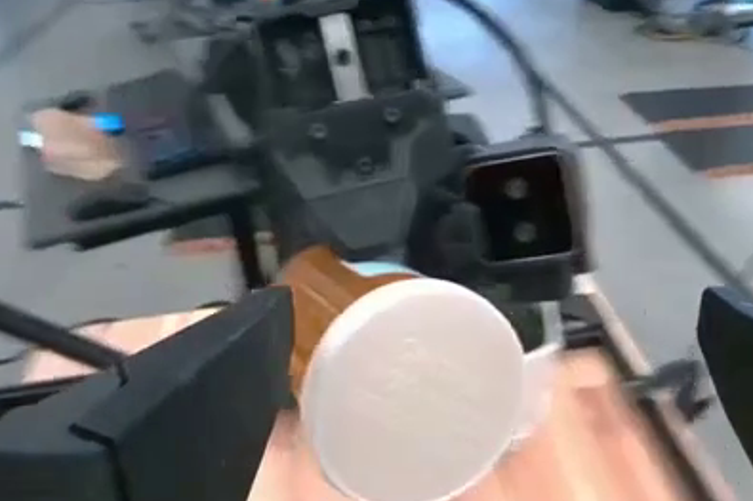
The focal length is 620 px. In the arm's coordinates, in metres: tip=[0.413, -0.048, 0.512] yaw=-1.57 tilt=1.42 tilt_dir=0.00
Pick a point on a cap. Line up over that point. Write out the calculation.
Cap: pixel (408, 387)
Spot straight below the gripper: (500, 370)
Offset right in the image ~ -0.017 m
Offset up in the image ~ -0.003 m
Image right, in the arm's axes = (cos(yaw), sin(yaw)) = (cos(-1.57), sin(-1.57)) = (0.001, -1.000)
Image up, in the arm's axes = (-sin(yaw), cos(yaw)) = (1.000, 0.001)
Move = offset right * image right + offset up * image up = -0.017 * (0.001, -1.000) + (-0.003) * (1.000, 0.001) = (-0.003, 0.017) m
New position = tip + move = (0.413, -0.048) + (-0.003, 0.017) = (0.410, -0.031) m
Length of the move = sqrt((-0.003)**2 + 0.017**2) = 0.017 m
Lined up to begin with (within 0.02 m)? 0.017 < 0.02, so yes
